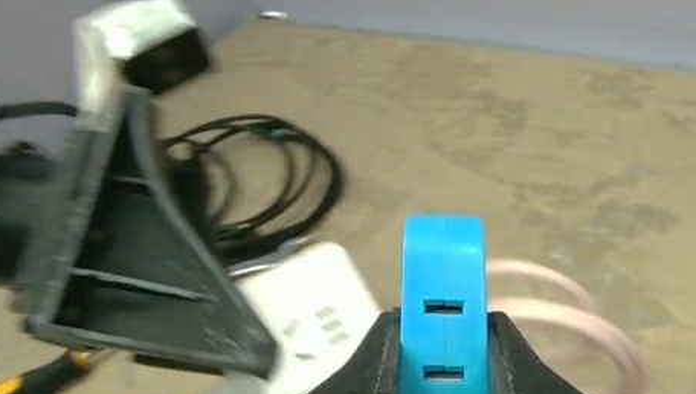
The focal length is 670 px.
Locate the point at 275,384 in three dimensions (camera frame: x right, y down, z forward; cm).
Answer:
(-2.6, 7.1, 25.8)

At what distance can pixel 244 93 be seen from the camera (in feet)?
2.460

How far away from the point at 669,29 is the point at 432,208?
0.948 ft

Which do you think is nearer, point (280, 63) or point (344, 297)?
point (344, 297)

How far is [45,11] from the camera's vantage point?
0.730 m

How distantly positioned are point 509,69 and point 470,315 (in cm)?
55.6

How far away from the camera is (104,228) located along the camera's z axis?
0.271m

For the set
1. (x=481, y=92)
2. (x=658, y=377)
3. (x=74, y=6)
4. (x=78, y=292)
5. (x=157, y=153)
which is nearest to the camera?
(x=78, y=292)

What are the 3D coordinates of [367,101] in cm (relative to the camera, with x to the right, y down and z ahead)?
(2.1, -9.5, 66.9)

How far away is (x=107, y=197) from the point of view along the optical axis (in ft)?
0.899

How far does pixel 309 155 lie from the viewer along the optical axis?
0.622 meters

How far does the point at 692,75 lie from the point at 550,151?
15.5cm

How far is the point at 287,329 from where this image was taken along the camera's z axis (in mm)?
267

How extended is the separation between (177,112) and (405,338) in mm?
681

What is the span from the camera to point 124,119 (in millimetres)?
278

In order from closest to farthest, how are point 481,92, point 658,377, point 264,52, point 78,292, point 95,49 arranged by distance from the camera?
point 78,292, point 95,49, point 658,377, point 481,92, point 264,52

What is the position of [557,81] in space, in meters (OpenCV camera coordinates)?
(0.197, -0.108, 0.601)

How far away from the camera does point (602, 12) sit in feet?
2.008

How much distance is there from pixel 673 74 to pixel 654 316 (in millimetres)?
270

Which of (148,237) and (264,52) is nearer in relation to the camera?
(148,237)

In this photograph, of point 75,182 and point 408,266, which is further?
point 75,182

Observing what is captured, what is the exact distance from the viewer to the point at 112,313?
10.26 inches

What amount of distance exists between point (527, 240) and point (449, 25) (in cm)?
34.9
